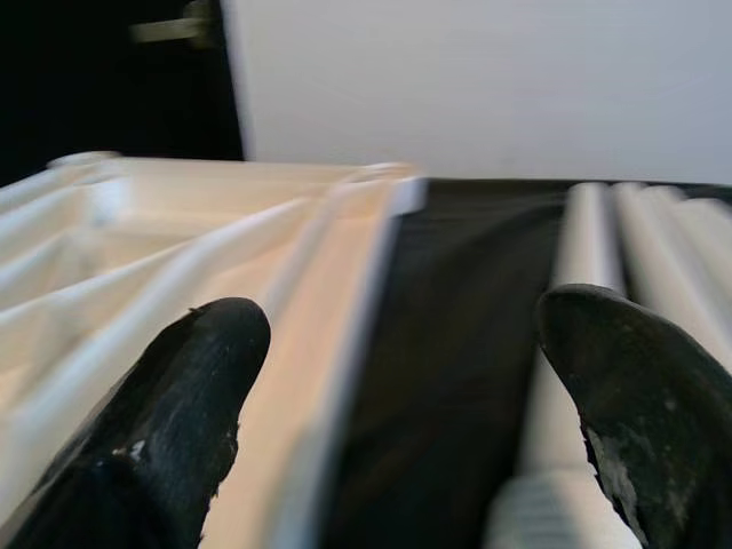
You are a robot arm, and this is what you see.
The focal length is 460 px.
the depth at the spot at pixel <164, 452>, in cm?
The camera is 6.0 cm from the spot at pixel <164, 452>.
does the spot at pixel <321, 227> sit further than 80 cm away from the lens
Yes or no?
no
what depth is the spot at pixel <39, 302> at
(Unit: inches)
10.2 in, roughly.
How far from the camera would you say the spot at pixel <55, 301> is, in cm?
26.2 cm, roughly.
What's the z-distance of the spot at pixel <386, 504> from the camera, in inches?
Around 6.3 in.
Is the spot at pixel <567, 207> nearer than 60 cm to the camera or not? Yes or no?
yes
